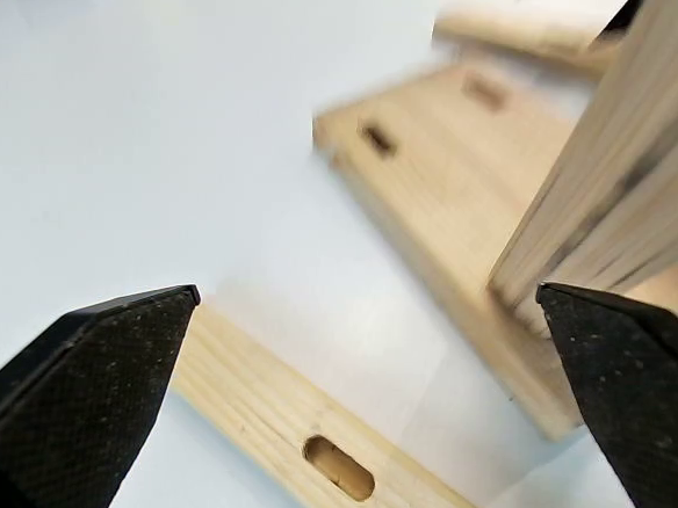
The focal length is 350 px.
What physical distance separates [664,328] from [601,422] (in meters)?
0.025

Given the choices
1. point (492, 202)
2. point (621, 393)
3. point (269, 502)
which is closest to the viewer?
point (621, 393)

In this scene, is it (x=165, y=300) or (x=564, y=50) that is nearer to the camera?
(x=165, y=300)

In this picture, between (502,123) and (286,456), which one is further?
(502,123)

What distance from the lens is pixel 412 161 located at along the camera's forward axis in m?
0.211

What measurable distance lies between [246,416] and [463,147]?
0.621 ft

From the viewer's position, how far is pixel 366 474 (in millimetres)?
129

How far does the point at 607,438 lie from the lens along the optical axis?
0.224 feet

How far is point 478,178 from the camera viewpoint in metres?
0.201

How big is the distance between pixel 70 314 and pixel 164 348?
0.022 m

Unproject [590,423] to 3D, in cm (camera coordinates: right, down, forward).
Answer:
(5.6, 3.8, 7.4)

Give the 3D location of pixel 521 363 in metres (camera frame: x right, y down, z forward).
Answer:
(0.077, 0.046, 0.143)

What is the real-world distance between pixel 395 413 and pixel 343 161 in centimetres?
15.3

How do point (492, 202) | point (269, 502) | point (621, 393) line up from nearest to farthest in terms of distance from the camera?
point (621, 393), point (269, 502), point (492, 202)

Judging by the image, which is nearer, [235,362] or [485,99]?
[235,362]

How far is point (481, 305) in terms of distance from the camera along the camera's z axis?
0.158 metres

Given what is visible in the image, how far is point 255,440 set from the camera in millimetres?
138

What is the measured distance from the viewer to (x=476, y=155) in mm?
211

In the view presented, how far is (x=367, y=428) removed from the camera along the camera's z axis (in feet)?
0.458

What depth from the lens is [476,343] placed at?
0.160 meters

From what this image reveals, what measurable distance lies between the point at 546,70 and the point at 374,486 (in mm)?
304

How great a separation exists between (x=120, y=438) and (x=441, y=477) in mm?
115

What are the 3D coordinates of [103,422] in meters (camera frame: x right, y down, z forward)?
(-0.043, 0.031, 0.065)
